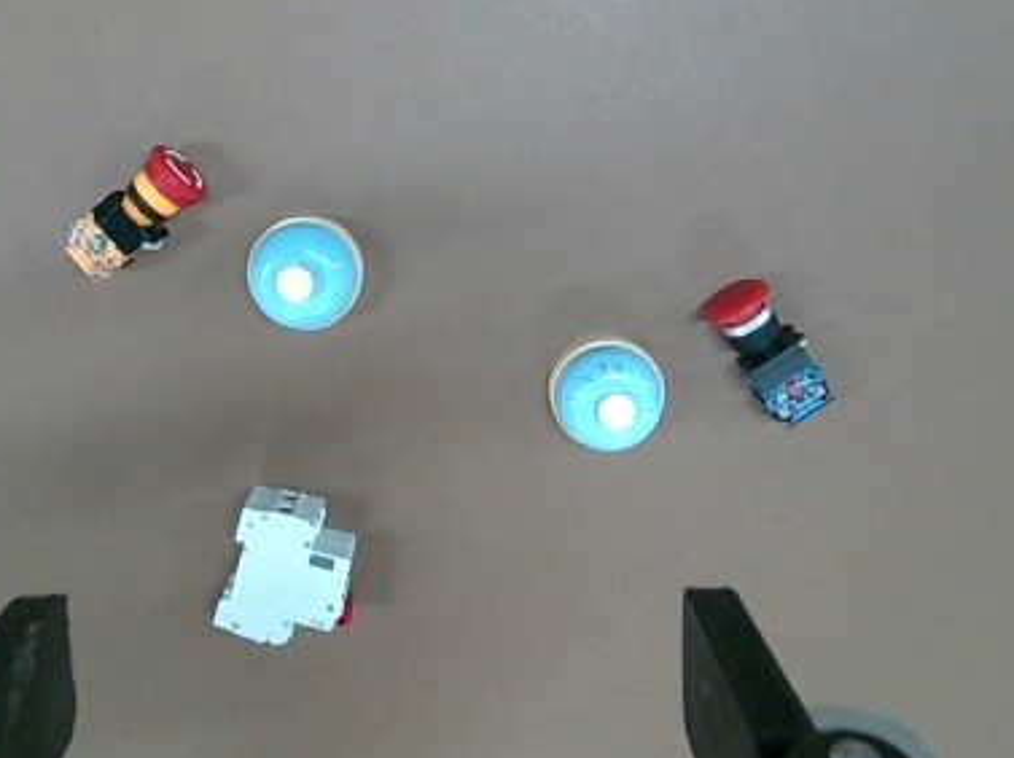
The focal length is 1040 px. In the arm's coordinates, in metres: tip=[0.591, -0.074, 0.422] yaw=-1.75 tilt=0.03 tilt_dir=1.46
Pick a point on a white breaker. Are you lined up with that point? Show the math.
White breaker: at (283, 563)
Spot straight below the gripper: (444, 249)
Error right in the image ~ -0.090 m
Error up in the image ~ -0.172 m
Image right, in the arm's axes = (cos(yaw), sin(yaw)) = (cos(-1.75), sin(-1.75)) = (-0.178, -0.984)
Image up, in the arm's axes = (-sin(yaw), cos(yaw)) = (0.984, -0.178)
Move = error right * image right + error up * image up = -0.090 * (-0.178, -0.984) + (-0.172) * (0.984, -0.178) = (-0.153, 0.119) m
Target = tip + move = (0.591, -0.074) + (-0.153, 0.119) = (0.438, 0.045) m
Distance to move = sqrt((-0.153)**2 + 0.119**2) = 0.194 m
Lined up (within 0.02 m)? 0.194 >= 0.02, so no
